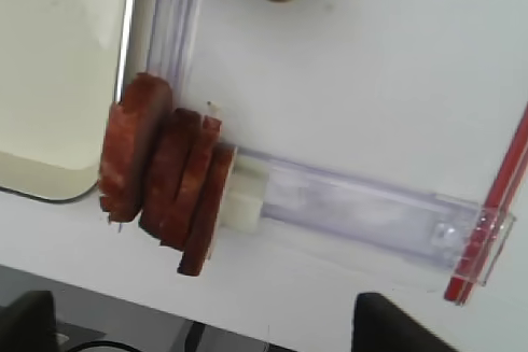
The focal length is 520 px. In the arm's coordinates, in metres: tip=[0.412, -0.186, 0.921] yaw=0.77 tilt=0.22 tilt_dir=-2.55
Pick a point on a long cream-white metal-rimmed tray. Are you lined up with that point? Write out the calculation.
Long cream-white metal-rimmed tray: pixel (28, 92)
Spot straight below the gripper: (270, 154)
Gap right in the picture: about -0.124 m
Gap up in the picture: about 0.026 m
Picture right, in the arm's axes = (cos(yaw), sin(yaw)) = (cos(0.77), sin(0.77)) = (0.718, 0.696)
Picture up, in the arm's axes = (-sin(yaw), cos(yaw)) = (-0.696, 0.718)
Move = gap right * picture right + gap up * picture up = -0.124 * (0.718, 0.696) + 0.026 * (-0.696, 0.718) = (-0.107, -0.068) m
Target = tip + move = (0.412, -0.186) + (-0.107, -0.068) = (0.305, -0.254) m
Length of the move = sqrt((-0.107)^2 + (-0.068)^2) = 0.127 m
Lined up (within 0.02 m)? 0.127 >= 0.02, so no
